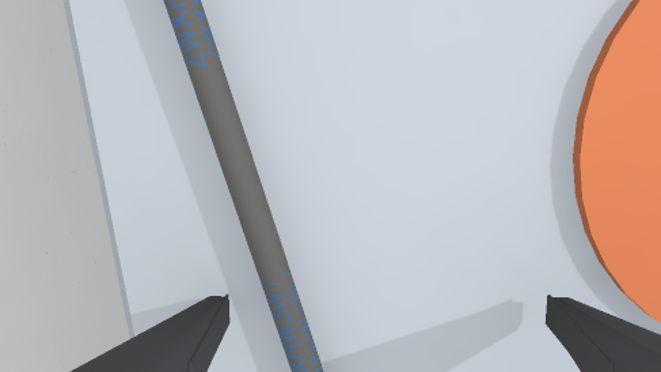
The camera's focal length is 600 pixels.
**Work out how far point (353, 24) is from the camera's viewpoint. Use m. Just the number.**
0.132

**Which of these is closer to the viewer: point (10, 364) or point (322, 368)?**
point (322, 368)

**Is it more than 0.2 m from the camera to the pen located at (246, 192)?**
No.

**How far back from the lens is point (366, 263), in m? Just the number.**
0.142

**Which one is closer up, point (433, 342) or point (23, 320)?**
point (433, 342)

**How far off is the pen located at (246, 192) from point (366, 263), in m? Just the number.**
0.034

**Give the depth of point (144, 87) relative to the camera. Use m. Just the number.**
0.134

